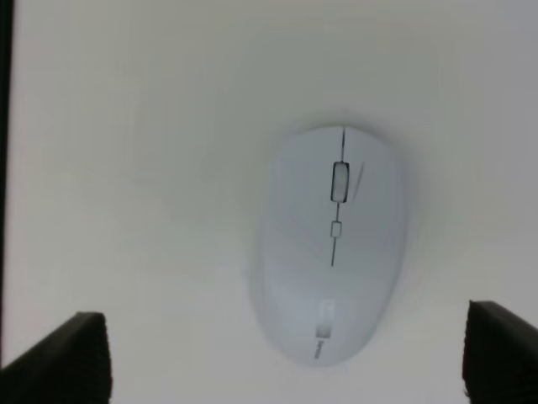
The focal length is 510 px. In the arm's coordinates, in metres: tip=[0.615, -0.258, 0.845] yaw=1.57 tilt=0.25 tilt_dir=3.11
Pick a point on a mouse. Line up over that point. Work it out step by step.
Mouse: at (331, 242)
Going straight down, the gripper lands at: (266, 236)
Error right in the picture ≈ 0.028 m
Error up in the picture ≈ -0.001 m
Picture right, in the arm's axes = (cos(yaw), sin(yaw)) = (cos(1.57), sin(1.57)) = (0.001, 1.000)
Picture up, in the arm's axes = (-sin(yaw), cos(yaw)) = (-1.000, 0.001)
Move = error right · picture right + error up · picture up = 0.028 · (0.001, 1.000) + (-0.001) · (-1.000, 0.001) = (0.001, 0.028) m
Target = tip + move = (0.615, -0.258) + (0.001, 0.028) = (0.616, -0.230) m
Length of the move = √(0.001² + 0.028²) = 0.028 m
Lined up already (within 0.02 m)? 0.028 ≥ 0.02, so no
